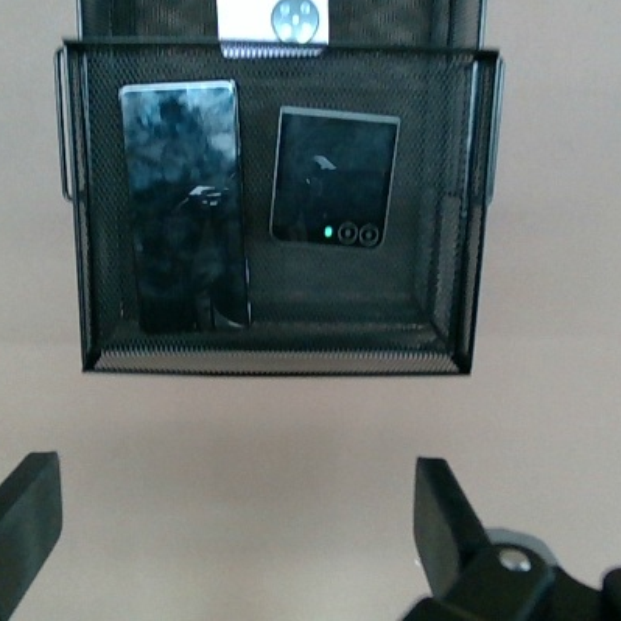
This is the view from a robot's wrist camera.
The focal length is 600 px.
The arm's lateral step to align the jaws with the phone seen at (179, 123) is 5.0 cm to the left.
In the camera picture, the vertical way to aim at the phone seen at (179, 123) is up.
